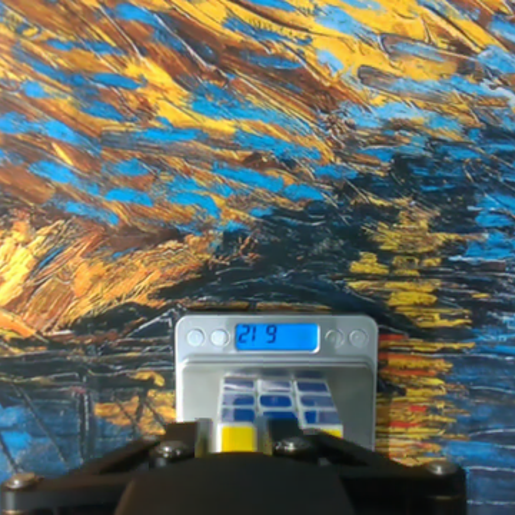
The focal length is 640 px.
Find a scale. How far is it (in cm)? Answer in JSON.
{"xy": [271, 366], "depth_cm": 33.4}
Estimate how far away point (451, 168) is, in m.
0.33
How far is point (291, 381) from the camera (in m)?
0.33
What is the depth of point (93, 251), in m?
0.34
